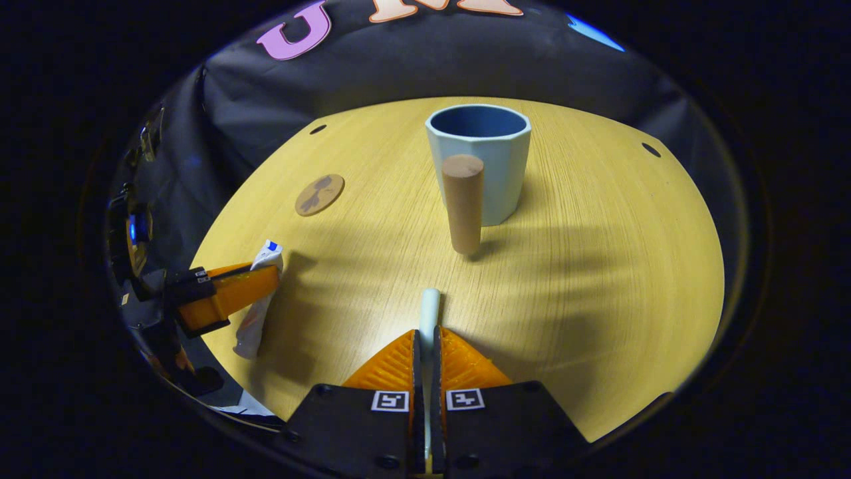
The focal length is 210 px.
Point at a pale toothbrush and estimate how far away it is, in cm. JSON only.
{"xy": [429, 307], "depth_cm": 14.5}
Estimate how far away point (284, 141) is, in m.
0.534
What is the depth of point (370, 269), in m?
0.187
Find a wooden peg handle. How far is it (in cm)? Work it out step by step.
Location: (463, 199)
Opposite edges: (446, 205), (482, 205)
Size in pixels = 482 − 446 = 36 px
Physical size ≈ 1.9 cm
Distance from the camera = focal length × physical size ÷ size in pixels = 210 × 1.9 ÷ 36 = 11.1 cm
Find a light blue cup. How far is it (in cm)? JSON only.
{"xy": [504, 173], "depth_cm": 12.9}
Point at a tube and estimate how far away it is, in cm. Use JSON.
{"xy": [255, 312], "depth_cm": 15.3}
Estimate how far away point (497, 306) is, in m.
0.148
